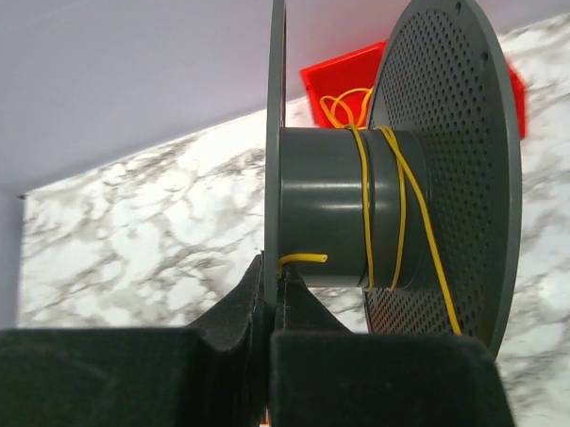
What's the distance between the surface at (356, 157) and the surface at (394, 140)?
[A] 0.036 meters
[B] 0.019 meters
[B]
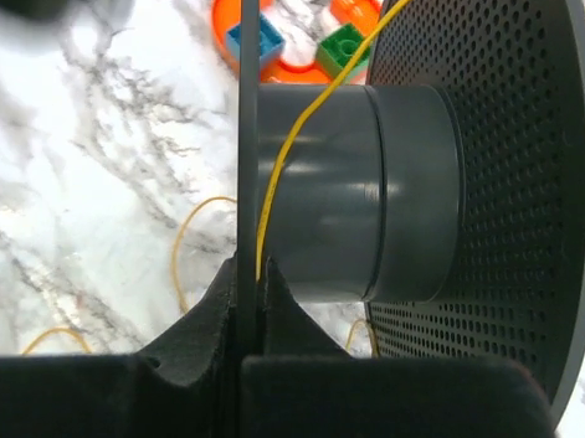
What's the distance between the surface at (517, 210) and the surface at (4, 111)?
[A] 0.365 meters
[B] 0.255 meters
[A]
